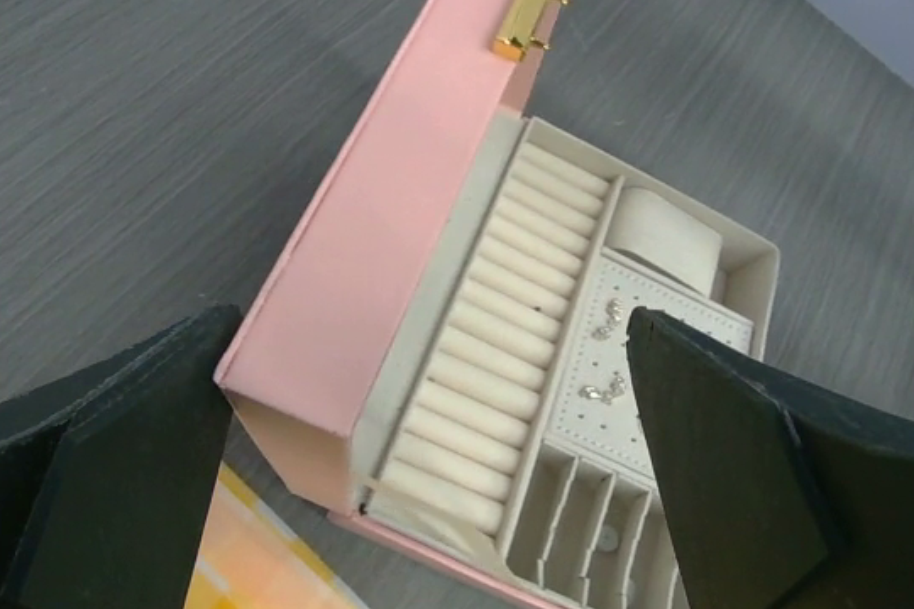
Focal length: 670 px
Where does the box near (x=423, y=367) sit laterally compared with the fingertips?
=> 8 mm left.
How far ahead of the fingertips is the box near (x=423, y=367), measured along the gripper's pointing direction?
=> 70 mm.
